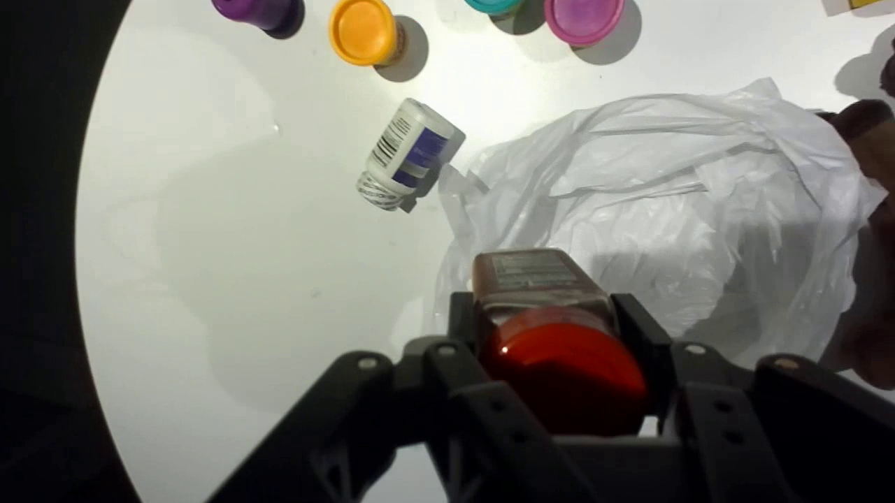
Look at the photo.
The white bottle located at (417,133) — how long is it (centimeters)?
=> 8.6 centimetres
Measure how far the bag located at (700,194) and the white bottle located at (417,133) are from each other. [centimeters]
=> 21.2 centimetres
I'd like to know the width of the white bottle located at (417,133). [centimeters]
=> 4.6 centimetres
How far from the camera would you say the bag located at (700,194) is (centimeters)?
=> 37.1 centimetres
What's the depth to the white bottle located at (417,133) (centimeters)?
=> 38.7 centimetres
